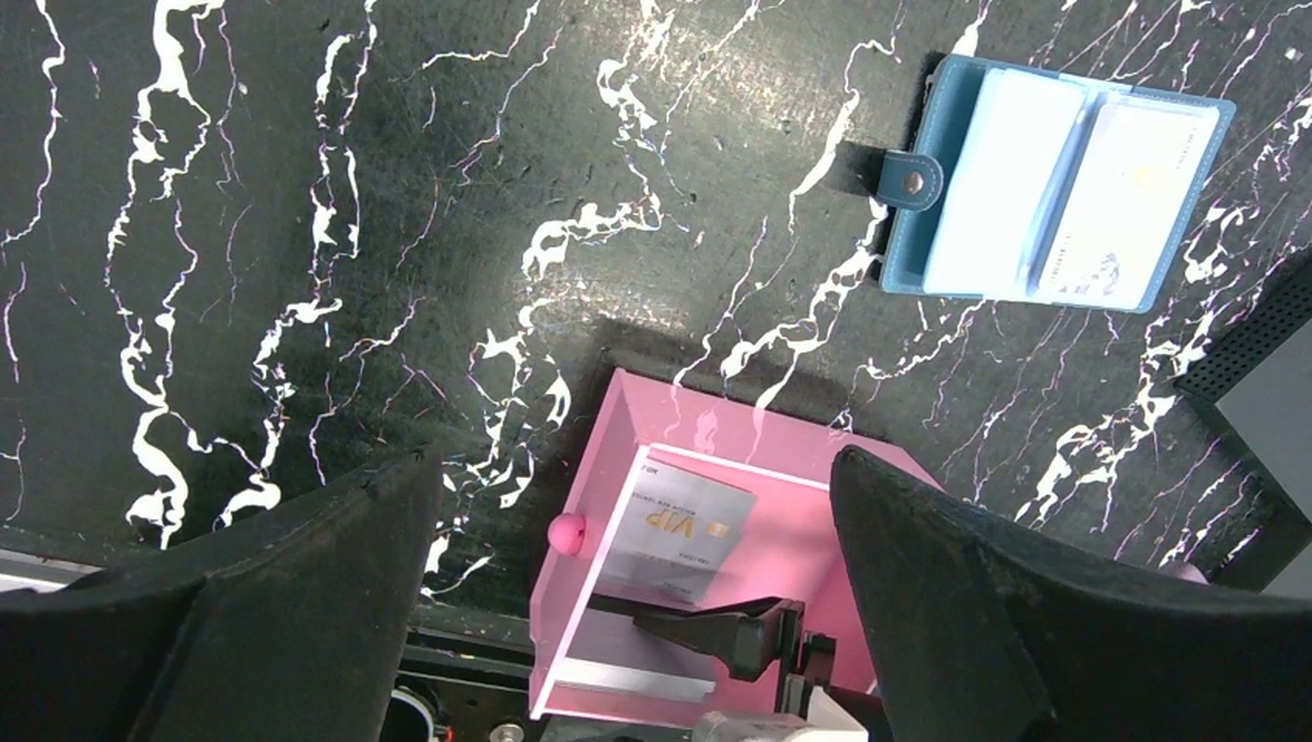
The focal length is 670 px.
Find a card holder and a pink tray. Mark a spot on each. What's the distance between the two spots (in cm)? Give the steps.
Card holder: pixel (1004, 266), depth: about 31.6 cm
Pink tray: pixel (763, 452), depth: about 29.1 cm
Gap across the image: about 14.7 cm
Depth gap = 31.6 - 29.1 = 2.5 cm
Total distance = sqrt(gap across the image^2 + depth gap^2) = sqrt(14.7^2 + 2.5^2) = 14.9 cm
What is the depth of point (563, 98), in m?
0.27
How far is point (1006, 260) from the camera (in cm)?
31.5
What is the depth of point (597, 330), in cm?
31.0
